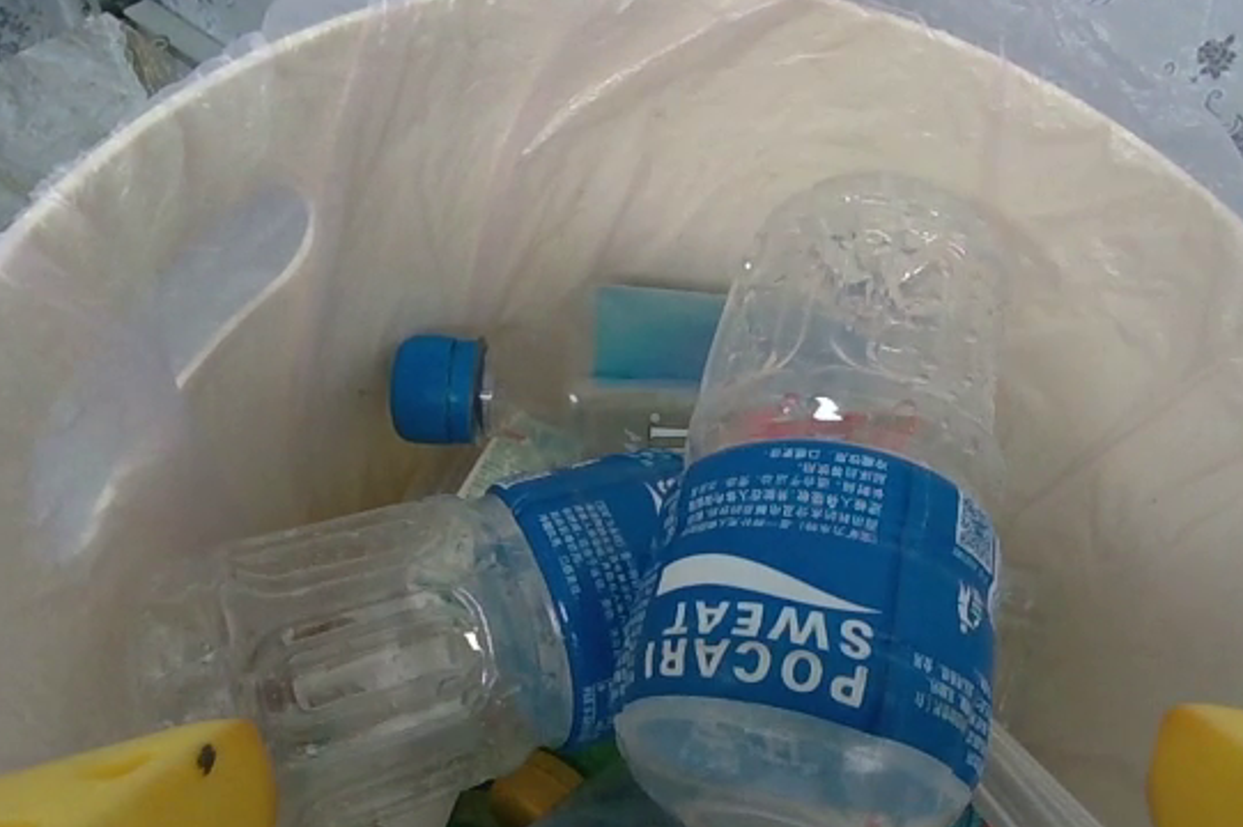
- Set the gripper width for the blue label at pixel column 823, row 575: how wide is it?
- The width across the blue label at pixel column 823, row 575 works out to 5.5 centimetres.
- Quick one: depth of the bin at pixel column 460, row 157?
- The bin at pixel column 460, row 157 sits 21.2 centimetres from the camera.
